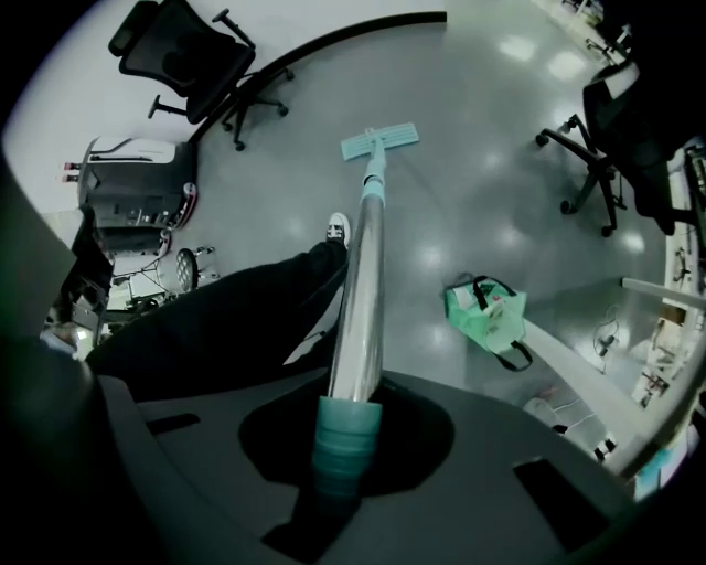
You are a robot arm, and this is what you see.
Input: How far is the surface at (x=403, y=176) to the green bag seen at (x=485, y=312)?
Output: It's about 65.1 cm.
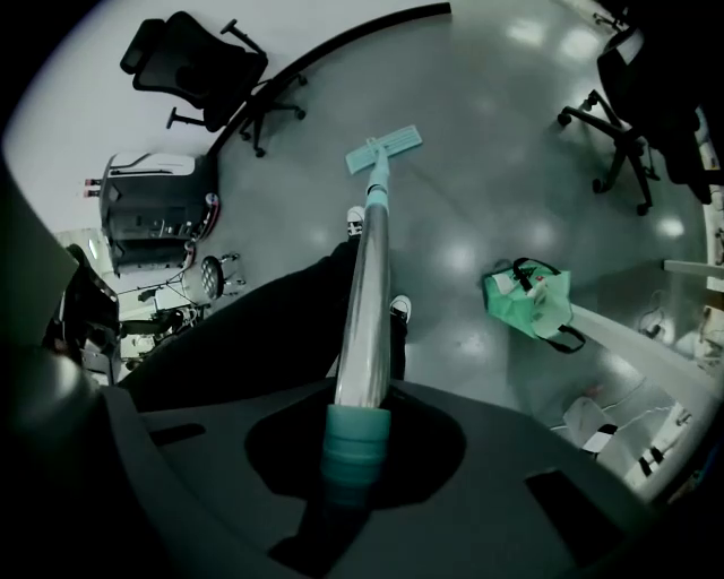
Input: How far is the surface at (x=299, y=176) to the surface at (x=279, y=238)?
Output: It's about 38.8 cm.
